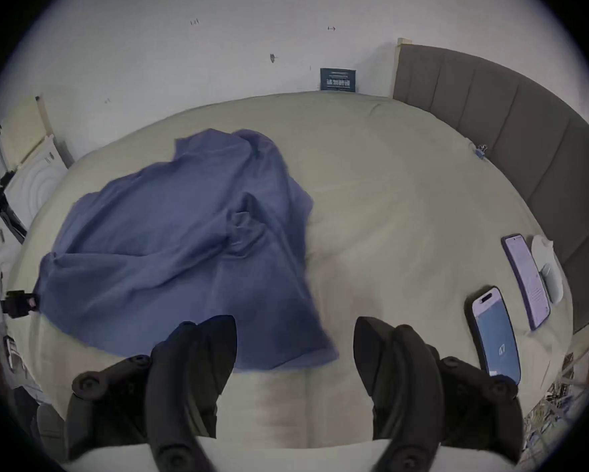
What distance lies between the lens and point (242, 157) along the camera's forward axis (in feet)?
0.907

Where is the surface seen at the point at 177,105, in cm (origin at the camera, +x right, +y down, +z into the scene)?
(-58.8, -65.1, 68.4)

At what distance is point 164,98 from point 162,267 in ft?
3.214

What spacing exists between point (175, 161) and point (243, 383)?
345 mm

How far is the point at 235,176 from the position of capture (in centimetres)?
25.8

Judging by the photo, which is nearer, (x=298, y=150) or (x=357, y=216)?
(x=357, y=216)

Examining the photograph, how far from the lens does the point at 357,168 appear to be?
10.75 inches

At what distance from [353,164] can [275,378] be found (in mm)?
296

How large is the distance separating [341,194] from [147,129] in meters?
0.946

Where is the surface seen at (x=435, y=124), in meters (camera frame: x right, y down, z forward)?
(0.411, -0.325, 0.389)

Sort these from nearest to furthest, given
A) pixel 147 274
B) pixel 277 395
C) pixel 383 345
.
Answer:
1. pixel 383 345
2. pixel 277 395
3. pixel 147 274

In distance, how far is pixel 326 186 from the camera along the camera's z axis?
250 millimetres

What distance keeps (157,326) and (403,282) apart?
0.929ft

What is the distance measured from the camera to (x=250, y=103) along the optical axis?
0.598 metres

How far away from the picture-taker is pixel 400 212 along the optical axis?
0.218 metres

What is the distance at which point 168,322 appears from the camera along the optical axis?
0.176 metres

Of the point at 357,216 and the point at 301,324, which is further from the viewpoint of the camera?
the point at 357,216

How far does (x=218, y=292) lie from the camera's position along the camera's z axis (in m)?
0.193

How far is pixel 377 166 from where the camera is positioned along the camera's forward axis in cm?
27.7

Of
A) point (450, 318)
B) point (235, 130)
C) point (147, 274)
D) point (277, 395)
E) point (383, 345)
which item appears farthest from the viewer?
point (235, 130)

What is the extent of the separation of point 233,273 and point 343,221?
13.9 cm

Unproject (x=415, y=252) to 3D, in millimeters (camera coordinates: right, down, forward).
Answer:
(135, 19, 184)

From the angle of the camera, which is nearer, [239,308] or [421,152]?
[239,308]
